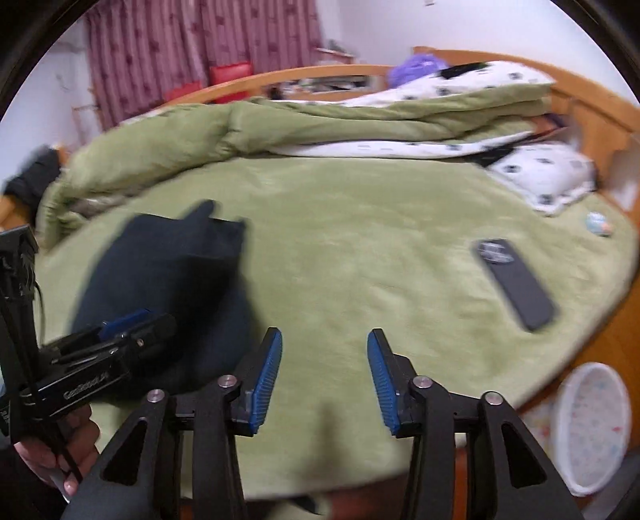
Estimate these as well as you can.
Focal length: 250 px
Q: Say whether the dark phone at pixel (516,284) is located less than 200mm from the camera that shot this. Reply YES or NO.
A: NO
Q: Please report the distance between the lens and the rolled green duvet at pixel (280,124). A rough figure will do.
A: 554mm
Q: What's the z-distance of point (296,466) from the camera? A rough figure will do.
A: 151mm
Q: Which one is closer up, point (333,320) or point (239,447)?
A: Point (239,447)
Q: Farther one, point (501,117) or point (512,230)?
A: Point (501,117)
